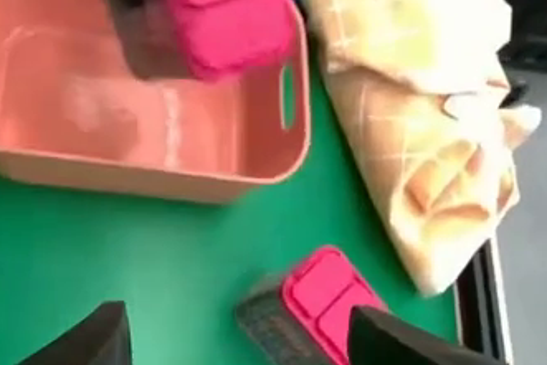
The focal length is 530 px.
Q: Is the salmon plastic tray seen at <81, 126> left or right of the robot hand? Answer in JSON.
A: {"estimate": "left"}
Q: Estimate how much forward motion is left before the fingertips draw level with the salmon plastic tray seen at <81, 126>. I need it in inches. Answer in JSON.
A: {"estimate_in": 10.8}
